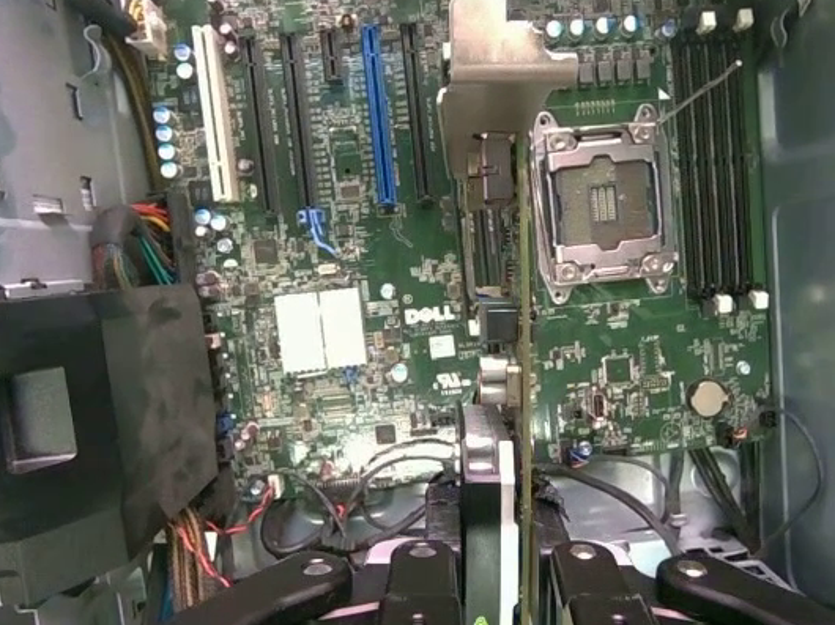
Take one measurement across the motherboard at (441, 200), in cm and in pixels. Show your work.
Physical span: about 30.8 cm
Edge pixels: (188, 223), (759, 172)
Span in pixels = sqrt((759 - 188)^2 + (223 - 172)^2) = 573 px
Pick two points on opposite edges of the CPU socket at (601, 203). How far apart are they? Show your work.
Physical span: about 8.4 cm
Edge pixels: (594, 126), (609, 281)
Span in pixels = sqrt((609 - 594)^2 + (281 - 126)^2) = 156 px
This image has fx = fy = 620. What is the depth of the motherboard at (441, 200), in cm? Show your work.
Distance = focal length * physical span / span in pixels = 620 * 30.8 / 573 = 33.3 cm
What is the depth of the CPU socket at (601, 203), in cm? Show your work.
Distance = focal length * physical span / span in pixels = 620 * 8.4 / 156 = 33.4 cm
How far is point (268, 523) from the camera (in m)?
0.34
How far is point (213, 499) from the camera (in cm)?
30.9
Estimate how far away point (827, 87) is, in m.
0.29
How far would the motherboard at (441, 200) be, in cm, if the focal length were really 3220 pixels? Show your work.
Distance = focal length * physical span / span in pixels = 3220 * 30.8 / 573 = 173.1 cm
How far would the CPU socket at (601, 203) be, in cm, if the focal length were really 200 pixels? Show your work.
Distance = focal length * physical span / span in pixels = 200 * 8.4 / 156 = 10.8 cm
